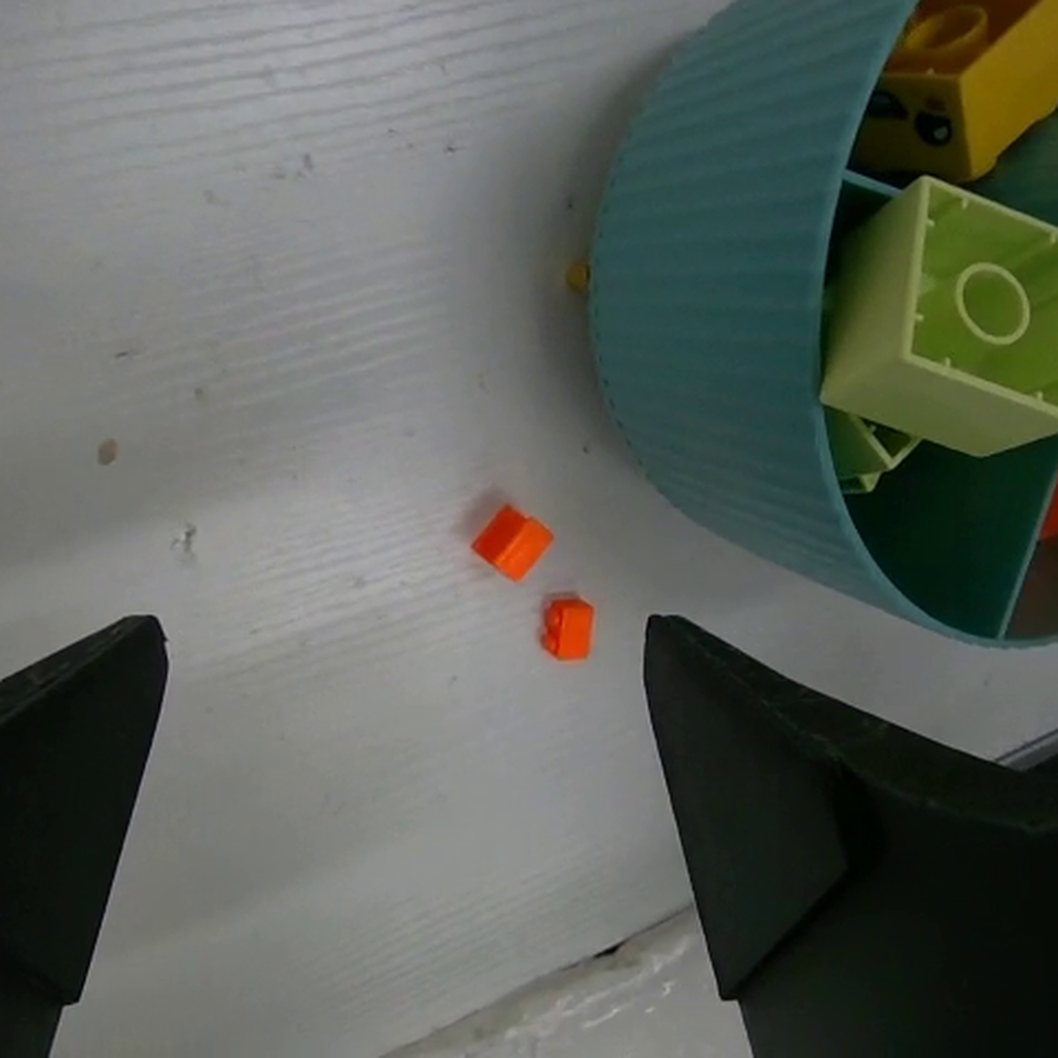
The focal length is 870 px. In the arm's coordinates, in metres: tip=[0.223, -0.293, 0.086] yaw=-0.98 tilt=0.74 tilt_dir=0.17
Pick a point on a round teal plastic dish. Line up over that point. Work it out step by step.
Round teal plastic dish: pixel (730, 188)
Going straight down, the gripper lands at: (305, 543)
Offset right in the image ≈ 0.063 m
Offset up in the image ≈ 0.076 m
Image right, in the arm's axes = (cos(yaw), sin(yaw)) = (cos(-0.98), sin(-0.98)) = (0.557, -0.830)
Image up, in the arm's axes = (-sin(yaw), cos(yaw)) = (0.830, 0.557)
Move = offset right · image right + offset up · image up = 0.063 · (0.557, -0.830) + 0.076 · (0.830, 0.557) = (0.098, -0.010) m
Goal = tip + move = (0.223, -0.293) + (0.098, -0.010) = (0.321, -0.303) m
Distance to move = √(0.098² + (-0.010)²) = 0.099 m
Lined up to begin with (within 0.02 m)? 0.099 ≥ 0.02, so no
